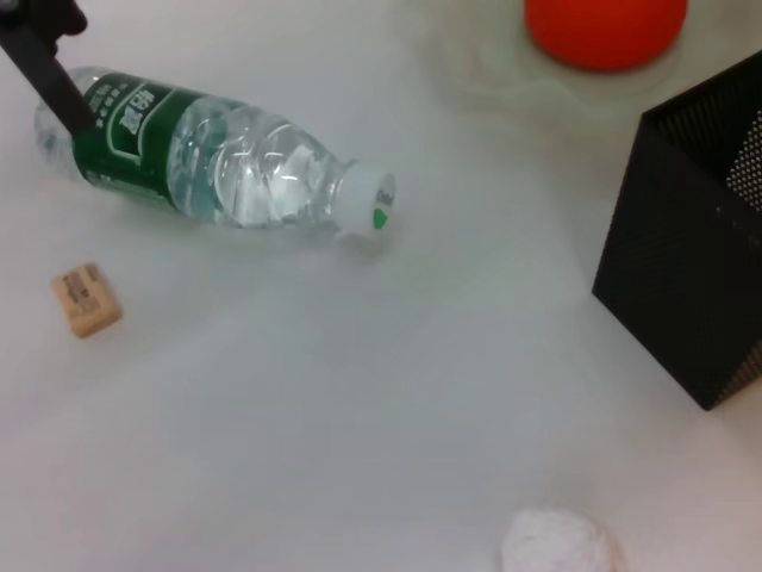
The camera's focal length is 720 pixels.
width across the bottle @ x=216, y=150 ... 2.3 inches.
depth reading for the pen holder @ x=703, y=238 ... 9.4 inches.
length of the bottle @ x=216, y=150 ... 7.2 inches.
